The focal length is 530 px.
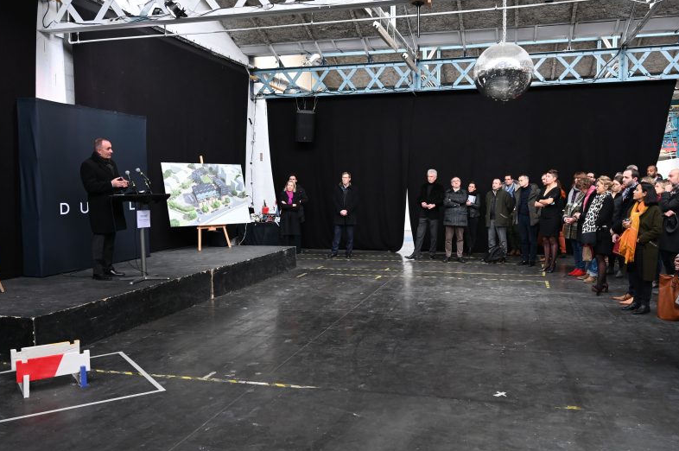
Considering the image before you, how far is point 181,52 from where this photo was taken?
8.17 meters

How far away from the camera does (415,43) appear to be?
9110 millimetres

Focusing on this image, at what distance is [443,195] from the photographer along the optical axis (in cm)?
862

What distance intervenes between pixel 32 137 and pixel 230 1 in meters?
4.50

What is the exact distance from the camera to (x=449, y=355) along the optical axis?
373 centimetres

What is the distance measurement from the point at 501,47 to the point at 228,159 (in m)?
6.57

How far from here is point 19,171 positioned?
5.53 m

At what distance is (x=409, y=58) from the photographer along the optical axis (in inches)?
332

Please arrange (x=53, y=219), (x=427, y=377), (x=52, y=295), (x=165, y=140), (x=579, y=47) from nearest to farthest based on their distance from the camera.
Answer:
(x=427, y=377), (x=52, y=295), (x=53, y=219), (x=165, y=140), (x=579, y=47)

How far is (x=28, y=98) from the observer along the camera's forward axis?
17.9 ft

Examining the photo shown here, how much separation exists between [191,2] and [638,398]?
25.4 feet

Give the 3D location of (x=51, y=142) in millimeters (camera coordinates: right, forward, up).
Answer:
(-2913, 5591, 839)

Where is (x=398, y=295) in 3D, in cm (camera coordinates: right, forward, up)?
(66, 584, -78)

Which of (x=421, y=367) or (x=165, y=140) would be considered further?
(x=165, y=140)

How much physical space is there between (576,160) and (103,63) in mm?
7520

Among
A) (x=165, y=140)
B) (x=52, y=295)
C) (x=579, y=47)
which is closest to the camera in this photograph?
(x=52, y=295)

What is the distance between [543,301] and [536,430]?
3.10 m

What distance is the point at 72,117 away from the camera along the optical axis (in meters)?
5.83

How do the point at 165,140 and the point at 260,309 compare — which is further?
the point at 165,140

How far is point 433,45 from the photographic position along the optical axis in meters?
9.18

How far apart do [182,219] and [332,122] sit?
402 cm

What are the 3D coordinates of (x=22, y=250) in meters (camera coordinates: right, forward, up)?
(-3.18, 5.57, -0.25)

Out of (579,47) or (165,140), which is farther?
(579,47)
